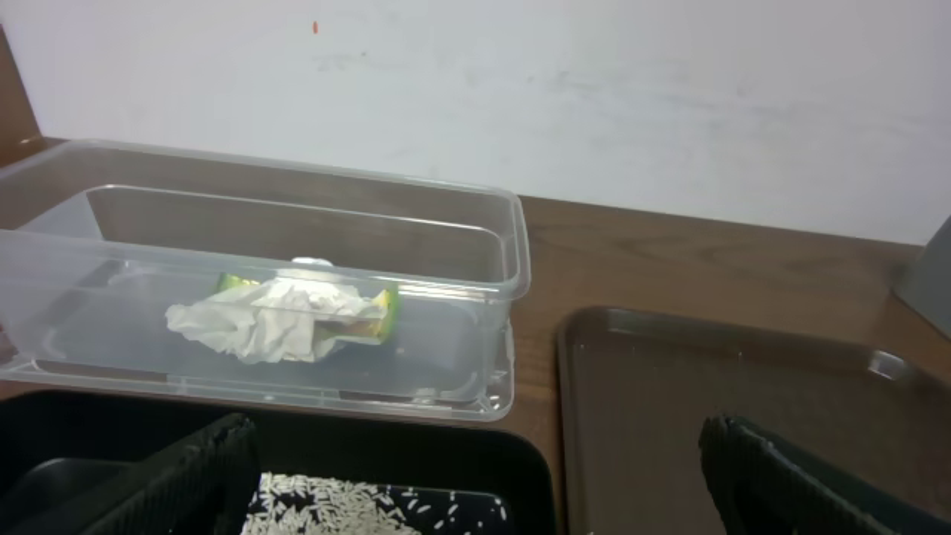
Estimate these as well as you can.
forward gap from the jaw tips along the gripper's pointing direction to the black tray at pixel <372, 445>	113 millimeters
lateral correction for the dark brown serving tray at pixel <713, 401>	Right
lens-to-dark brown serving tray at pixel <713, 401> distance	341 millimeters
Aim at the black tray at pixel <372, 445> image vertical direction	Down
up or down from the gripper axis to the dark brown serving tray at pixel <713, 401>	Down
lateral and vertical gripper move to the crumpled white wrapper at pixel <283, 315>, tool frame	109 millimeters left / 70 millimeters down
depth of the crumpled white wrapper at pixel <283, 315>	271 millimeters
